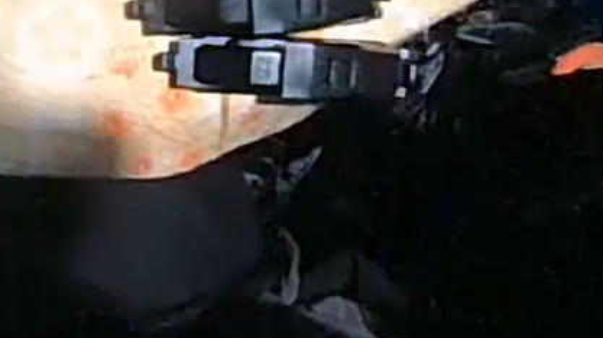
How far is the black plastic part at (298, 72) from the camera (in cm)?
30.4
